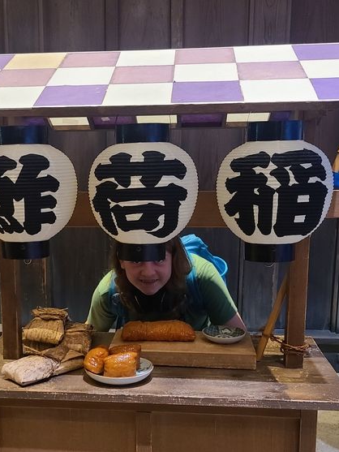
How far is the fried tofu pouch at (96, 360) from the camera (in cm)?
247.2
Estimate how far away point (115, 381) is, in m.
2.379
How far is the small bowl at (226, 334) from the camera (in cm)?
270.5
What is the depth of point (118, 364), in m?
2.391
